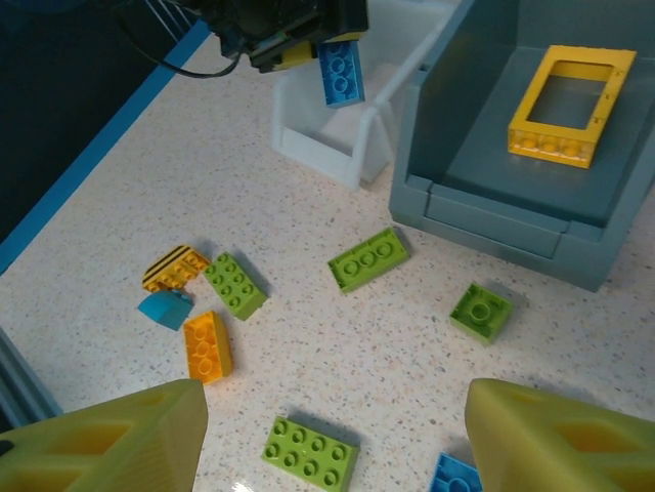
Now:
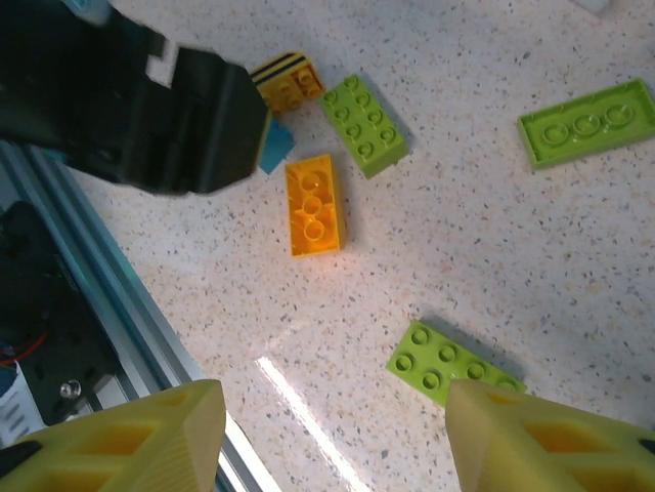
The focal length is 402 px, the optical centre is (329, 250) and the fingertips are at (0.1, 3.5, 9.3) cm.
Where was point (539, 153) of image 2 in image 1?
[343, 282]
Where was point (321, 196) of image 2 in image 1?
[209, 340]
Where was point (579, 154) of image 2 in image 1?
[368, 278]
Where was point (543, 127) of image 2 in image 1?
[343, 265]
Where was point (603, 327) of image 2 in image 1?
[402, 392]
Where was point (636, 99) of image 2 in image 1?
[392, 238]
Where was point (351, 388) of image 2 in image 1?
[246, 485]
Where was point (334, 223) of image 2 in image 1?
[218, 358]
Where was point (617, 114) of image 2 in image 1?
[384, 249]
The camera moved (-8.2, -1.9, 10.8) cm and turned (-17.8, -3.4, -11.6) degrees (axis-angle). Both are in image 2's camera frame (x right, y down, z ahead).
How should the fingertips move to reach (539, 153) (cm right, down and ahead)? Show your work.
In image 1: (343, 282)
Lens distortion: small
Corrected for the turn = (343, 282) rotated by (17.8, 3.4, 11.6) degrees = (374, 161)
Parallax in x = 374 - 539 = -165 px
Pixels from centre = 374 - 329 = 45 px
Depth = (focal length * move right - pixels from centre * move ahead) / parallax = (402 * (-8.2) - 45 * 10.8) / (-165) = (-3296.4 - 486) / (-165) = -3782.4 / (-165) = 22.9 cm
Right of the camera: about 12.1 cm
Down from the camera: about -5.6 cm
From the fingertips = (right, down, depth) - fingertips = (12.1, -5.6, 22.9) - (0.1, 3.5, 9.3) = (12.0, -9.1, 13.6) cm
Between the fingers? no
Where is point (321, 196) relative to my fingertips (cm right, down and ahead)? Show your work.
In image 1: (209, 340)
Lens distortion: small
Corrected for the turn = (209, 340) rotated by (17.8, 3.4, 11.6) degrees = (233, 191)
Parallax in x = 233 - 321 = -88 px
Pixels from centre = 233 - 329 = -96 px
Depth = (focal length * move right - pixels from centre * move ahead) / parallax = (402 * (-8.2) - (-96) * 10.8) / (-88) = (-3296.4 - (-1036.8)) / (-88) = -2259.6 / (-88) = 25.7 cm
Right of the camera = (x - centre x) * depth / focal length = (321 - 329) * 25.7 / 402 = -0.5 cm
Down from the camera = (y - centre y) * depth / focal length = (196 - 250) * 25.7 / 402 = -3.5 cm
From the fingertips = (right, down, depth) - fingertips = (-0.5, -3.5, 25.7) - (0.1, 3.5, 9.3) = (-0.6, -7.0, 16.4) cm
Between the fingers? no
